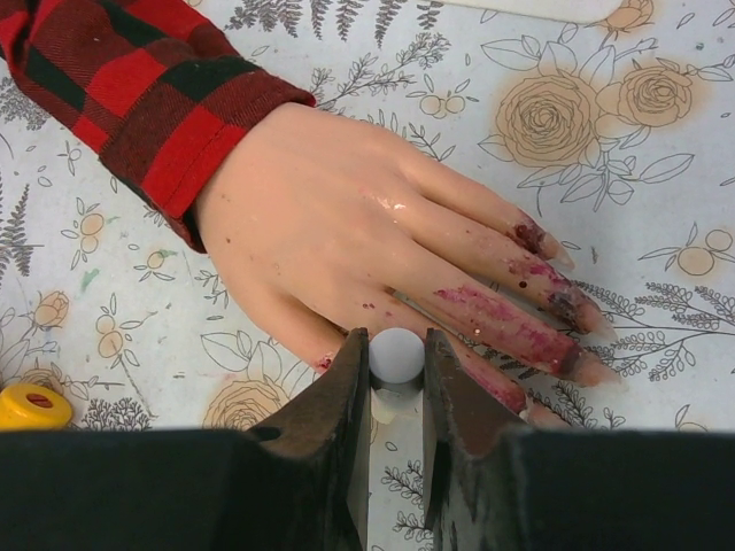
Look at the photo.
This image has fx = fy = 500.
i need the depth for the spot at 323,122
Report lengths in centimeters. 17.9 cm
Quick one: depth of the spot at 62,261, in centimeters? 24.7 cm
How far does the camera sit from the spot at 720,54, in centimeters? 18.1 cm
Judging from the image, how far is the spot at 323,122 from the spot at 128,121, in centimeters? 7.1 cm
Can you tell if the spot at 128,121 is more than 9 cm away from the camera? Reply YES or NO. YES
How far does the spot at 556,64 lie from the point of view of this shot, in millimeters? 199 mm
